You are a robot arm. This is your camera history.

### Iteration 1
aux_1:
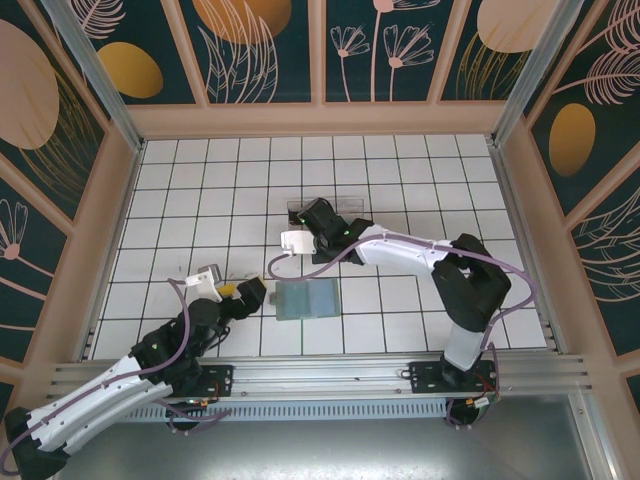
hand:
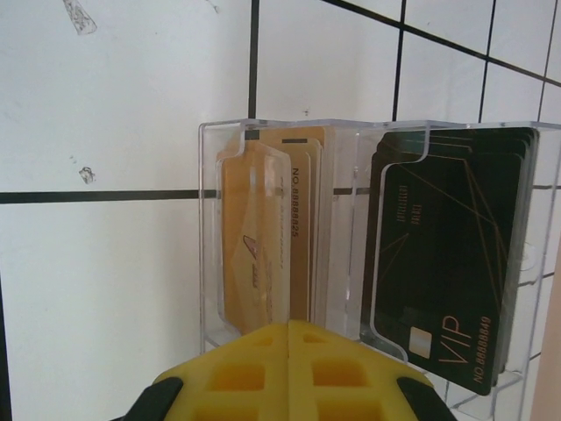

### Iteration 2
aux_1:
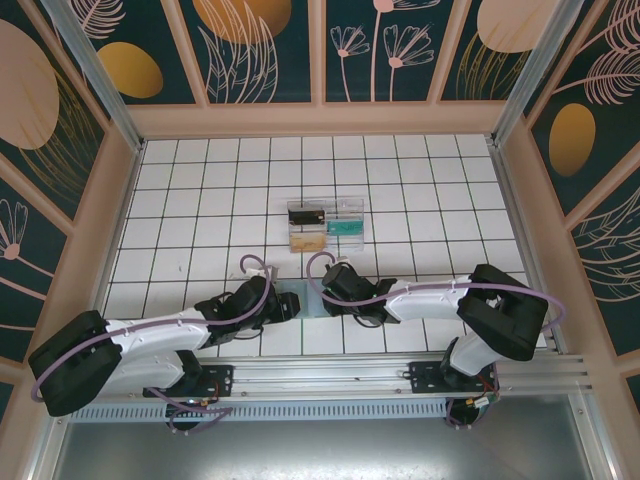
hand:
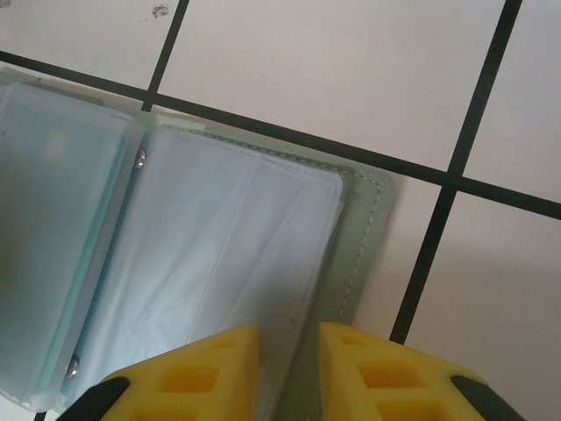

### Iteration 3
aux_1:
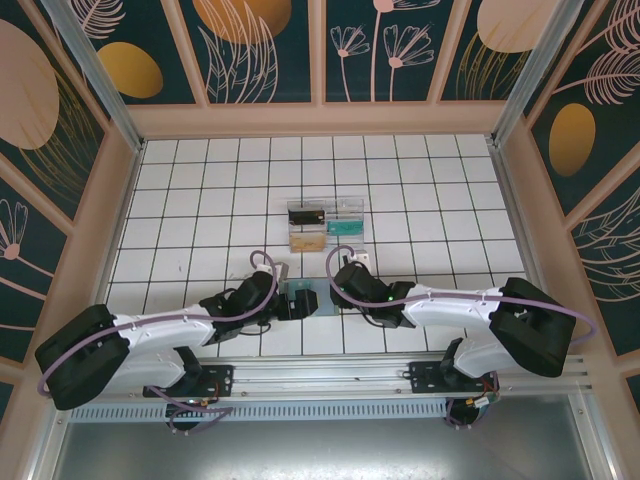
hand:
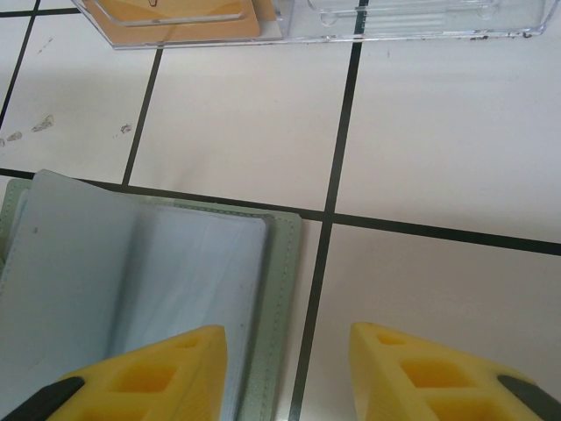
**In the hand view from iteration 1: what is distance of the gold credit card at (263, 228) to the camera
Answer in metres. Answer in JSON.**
{"answer_m": 0.135}

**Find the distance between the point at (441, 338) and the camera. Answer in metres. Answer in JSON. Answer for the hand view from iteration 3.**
{"answer_m": 0.115}

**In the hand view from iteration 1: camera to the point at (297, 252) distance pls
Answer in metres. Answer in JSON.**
{"answer_m": 0.126}

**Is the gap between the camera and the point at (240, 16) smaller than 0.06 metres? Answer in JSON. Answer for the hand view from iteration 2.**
{"answer": false}

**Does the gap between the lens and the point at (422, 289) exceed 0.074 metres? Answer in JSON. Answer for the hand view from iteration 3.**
{"answer": true}

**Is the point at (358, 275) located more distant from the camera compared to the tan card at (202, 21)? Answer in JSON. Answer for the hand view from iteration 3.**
{"answer": false}

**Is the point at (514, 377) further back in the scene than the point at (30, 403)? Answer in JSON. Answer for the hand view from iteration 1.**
{"answer": true}

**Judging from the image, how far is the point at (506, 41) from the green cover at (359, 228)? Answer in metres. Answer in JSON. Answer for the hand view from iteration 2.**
{"answer_m": 0.063}

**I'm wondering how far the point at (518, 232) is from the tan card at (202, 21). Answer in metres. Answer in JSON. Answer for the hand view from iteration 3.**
{"answer_m": 0.158}

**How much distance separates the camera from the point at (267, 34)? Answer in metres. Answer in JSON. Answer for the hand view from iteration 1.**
{"answer_m": 0.161}

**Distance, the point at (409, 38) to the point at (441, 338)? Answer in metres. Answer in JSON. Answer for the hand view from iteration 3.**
{"answer_m": 0.115}

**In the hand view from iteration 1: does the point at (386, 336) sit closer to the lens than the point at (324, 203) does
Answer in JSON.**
{"answer": false}

